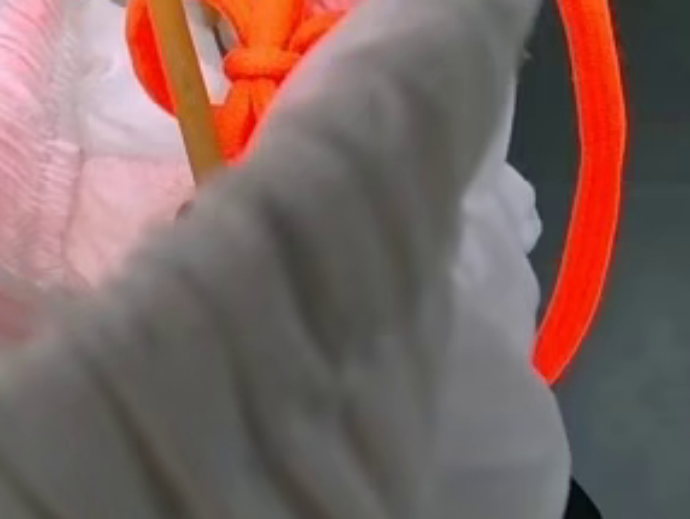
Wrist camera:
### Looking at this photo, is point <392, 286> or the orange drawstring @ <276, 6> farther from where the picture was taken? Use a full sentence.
Out of point <392, 286> and the orange drawstring @ <276, 6>, the one further from the camera is the orange drawstring @ <276, 6>.

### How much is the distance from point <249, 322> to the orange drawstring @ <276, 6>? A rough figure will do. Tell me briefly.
distance from point <249, 322> to the orange drawstring @ <276, 6> is roughly 46mm

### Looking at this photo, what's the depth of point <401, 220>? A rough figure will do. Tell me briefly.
In this image, the depth of point <401, 220> is roughly 66mm.

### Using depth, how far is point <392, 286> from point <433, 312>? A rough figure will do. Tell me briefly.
distance from point <392, 286> to point <433, 312> is roughly 5mm

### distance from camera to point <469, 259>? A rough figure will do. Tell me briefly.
Measured from the camera, point <469, 259> is 73mm away.

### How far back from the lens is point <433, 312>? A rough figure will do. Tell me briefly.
Along the camera's viewing axis, point <433, 312> is 69mm out.

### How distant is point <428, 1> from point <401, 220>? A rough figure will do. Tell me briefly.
The distance of point <401, 220> from point <428, 1> is about 18mm.

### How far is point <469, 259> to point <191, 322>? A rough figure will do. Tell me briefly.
Point <469, 259> and point <191, 322> sit about 23mm from each other.

